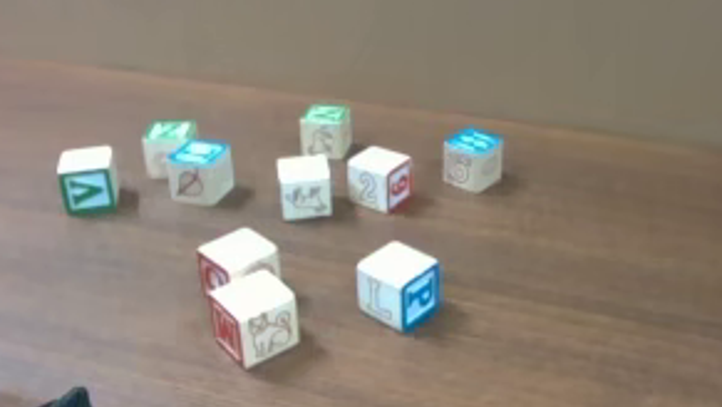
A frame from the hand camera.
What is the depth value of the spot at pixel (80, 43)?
77.6 cm
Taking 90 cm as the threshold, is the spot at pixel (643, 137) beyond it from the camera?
no
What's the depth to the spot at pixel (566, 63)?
60.1 cm
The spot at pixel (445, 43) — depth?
63.3 cm
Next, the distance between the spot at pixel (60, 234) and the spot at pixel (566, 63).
36.7 cm
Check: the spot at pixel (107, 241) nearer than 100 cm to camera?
yes
